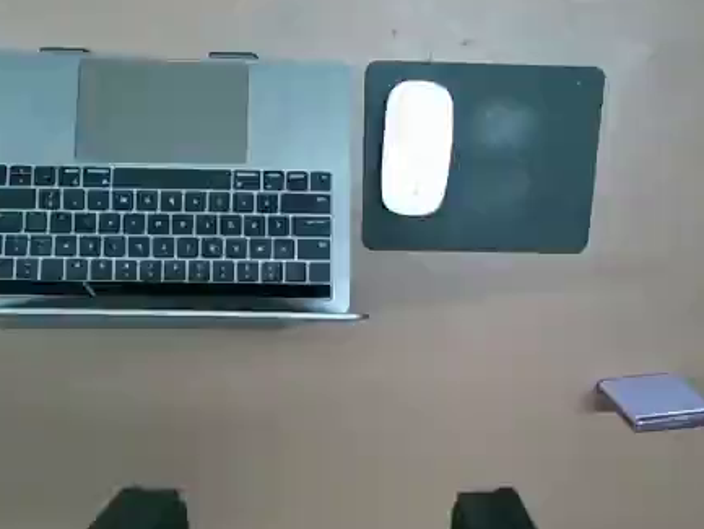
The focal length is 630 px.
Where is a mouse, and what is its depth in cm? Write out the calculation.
Location: (418, 150)
Edges: (412, 216), (422, 79)
Span in the image = sqrt((422 - 412)^2 + (216 - 79)^2) = 137 px
Physical span: about 11.3 cm
Depth = focal length * physical span / span in the image = 630 * 11.3 / 137 = 52.0 cm
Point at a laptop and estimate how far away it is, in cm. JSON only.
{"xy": [161, 184], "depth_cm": 49.8}
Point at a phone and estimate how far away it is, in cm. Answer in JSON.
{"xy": [657, 399], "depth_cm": 56.2}
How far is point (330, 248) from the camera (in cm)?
50.1
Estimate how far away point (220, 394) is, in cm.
60.8
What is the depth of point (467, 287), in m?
0.59
